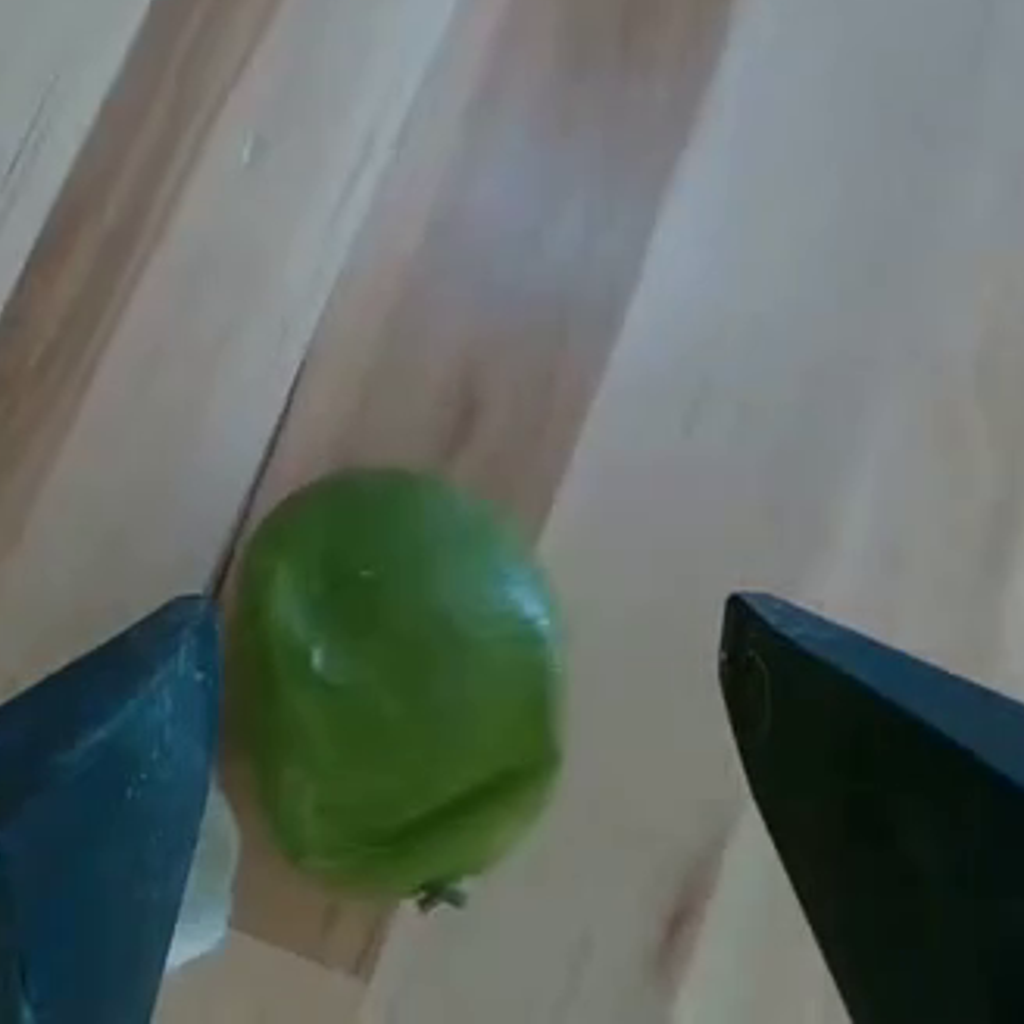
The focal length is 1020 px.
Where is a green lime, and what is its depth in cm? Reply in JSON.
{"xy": [391, 632], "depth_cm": 11.5}
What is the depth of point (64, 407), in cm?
14.9
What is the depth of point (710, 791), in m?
0.152
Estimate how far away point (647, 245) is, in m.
0.161
